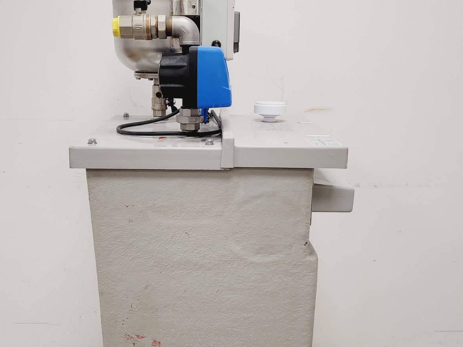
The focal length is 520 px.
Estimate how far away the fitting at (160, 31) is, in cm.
117.7
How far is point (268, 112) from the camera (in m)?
1.419
